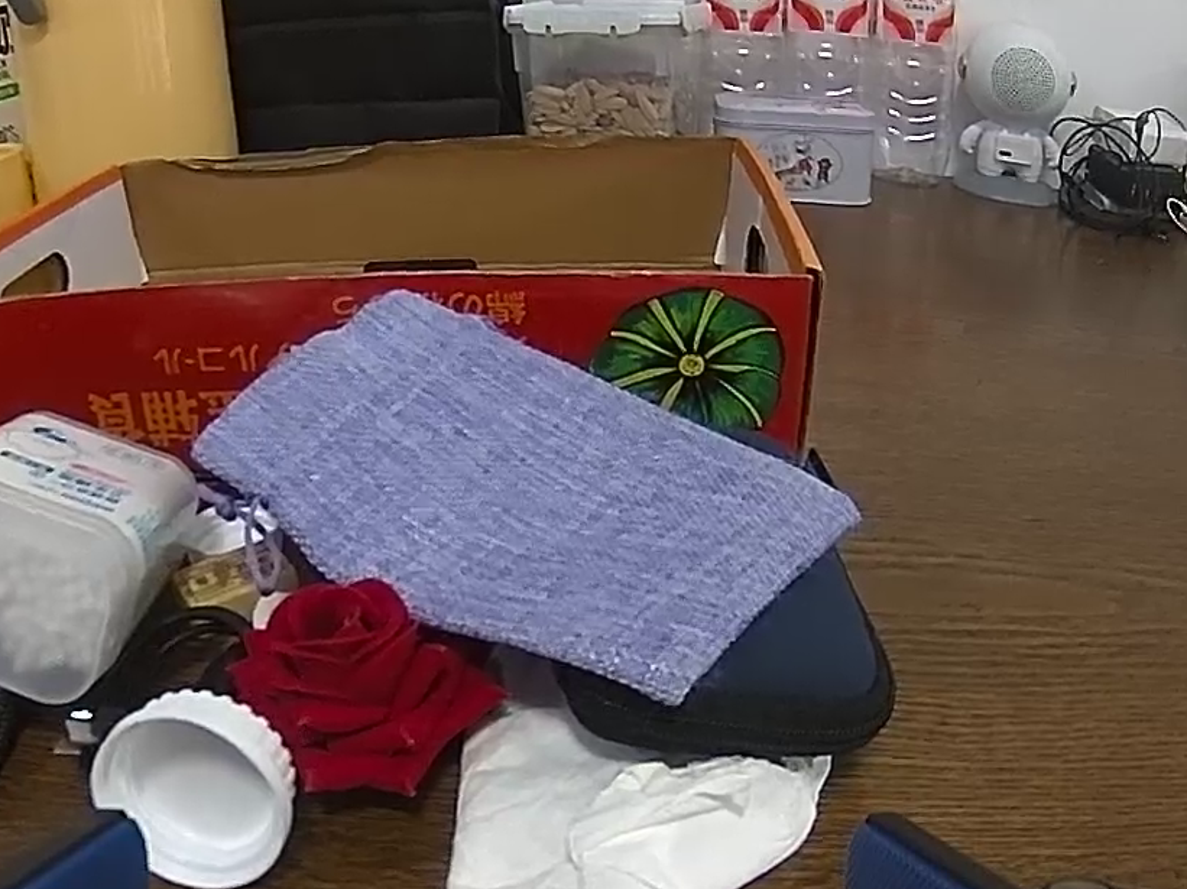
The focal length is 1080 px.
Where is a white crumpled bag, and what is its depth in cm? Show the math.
Location: (615, 839)
Endpoints: (455, 811), (765, 874)
Size in the image = sqrt((765 - 455)**2 + (874 - 811)**2) = 316 px
Physical size ~ 6.4 cm
Distance = focal length * physical size / size in the image = 1080 * 6.4 / 316 = 21.9 cm
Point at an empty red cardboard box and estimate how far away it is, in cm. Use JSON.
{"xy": [65, 354], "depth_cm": 33.5}
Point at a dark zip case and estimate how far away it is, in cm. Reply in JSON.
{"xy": [730, 694], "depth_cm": 20.7}
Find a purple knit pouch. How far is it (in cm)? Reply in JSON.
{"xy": [513, 492], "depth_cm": 26.2}
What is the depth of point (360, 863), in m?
0.216
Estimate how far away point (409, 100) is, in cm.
68.0
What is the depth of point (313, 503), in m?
0.252
